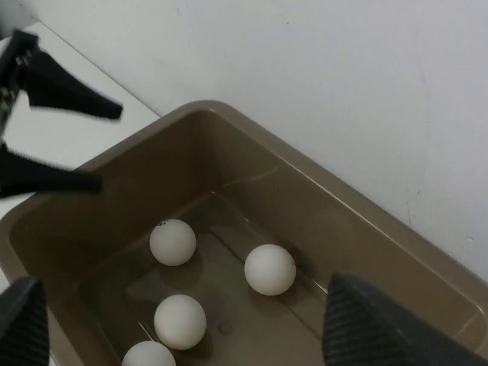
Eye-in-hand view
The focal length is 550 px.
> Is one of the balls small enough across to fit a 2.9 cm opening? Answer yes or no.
no
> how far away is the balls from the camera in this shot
41.1 cm
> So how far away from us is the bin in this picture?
45.8 cm
